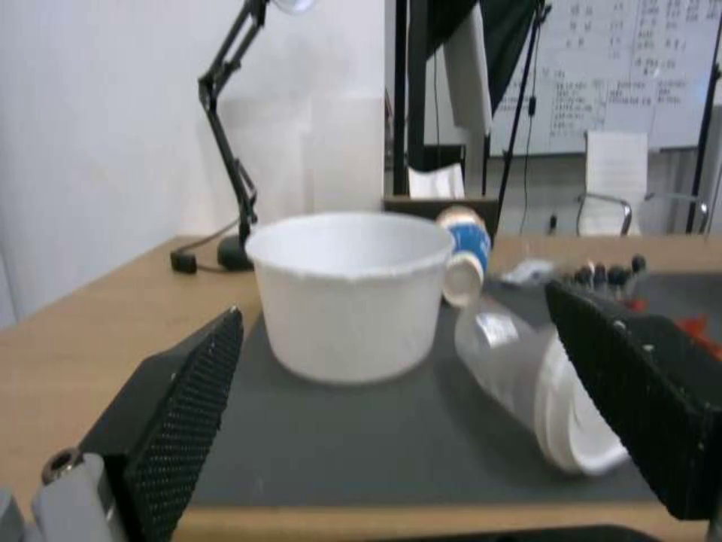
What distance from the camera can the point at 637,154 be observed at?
2141 mm

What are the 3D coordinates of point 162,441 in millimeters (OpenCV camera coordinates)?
(-41, 26, 75)

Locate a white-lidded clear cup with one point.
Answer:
(526, 376)

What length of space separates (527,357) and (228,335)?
0.200m

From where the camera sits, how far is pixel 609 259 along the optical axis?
2.206 feet

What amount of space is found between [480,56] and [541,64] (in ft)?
4.897

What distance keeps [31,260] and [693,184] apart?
3580 mm

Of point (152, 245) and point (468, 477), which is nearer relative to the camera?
point (468, 477)

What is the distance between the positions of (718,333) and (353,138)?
1.957 ft

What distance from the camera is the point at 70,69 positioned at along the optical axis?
0.755 meters

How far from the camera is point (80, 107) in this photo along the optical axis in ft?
2.524

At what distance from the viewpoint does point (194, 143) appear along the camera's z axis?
30.94 inches

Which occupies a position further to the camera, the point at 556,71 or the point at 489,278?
the point at 556,71

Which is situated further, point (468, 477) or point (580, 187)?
point (580, 187)

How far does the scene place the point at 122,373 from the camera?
0.365 metres

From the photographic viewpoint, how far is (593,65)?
7.662 feet

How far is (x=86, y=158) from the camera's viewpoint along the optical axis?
0.792 metres

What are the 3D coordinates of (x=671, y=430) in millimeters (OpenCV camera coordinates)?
(61, 23, 71)

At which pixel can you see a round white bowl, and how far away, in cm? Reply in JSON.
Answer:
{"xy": [349, 294], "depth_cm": 29.8}
